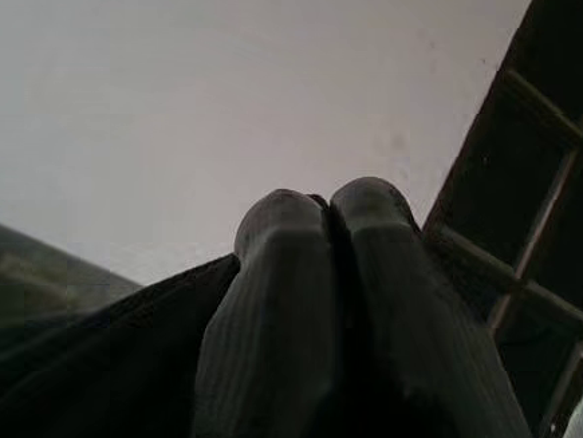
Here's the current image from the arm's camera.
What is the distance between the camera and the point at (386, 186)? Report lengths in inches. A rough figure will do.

4 inches

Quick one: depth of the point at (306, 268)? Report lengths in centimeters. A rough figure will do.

7 centimeters

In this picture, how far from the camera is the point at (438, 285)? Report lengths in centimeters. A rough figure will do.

7 centimeters

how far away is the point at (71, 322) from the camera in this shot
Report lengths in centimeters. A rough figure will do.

9 centimeters

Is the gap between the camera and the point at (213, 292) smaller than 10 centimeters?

Yes

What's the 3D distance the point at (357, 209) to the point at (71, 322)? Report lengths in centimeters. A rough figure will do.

5 centimeters

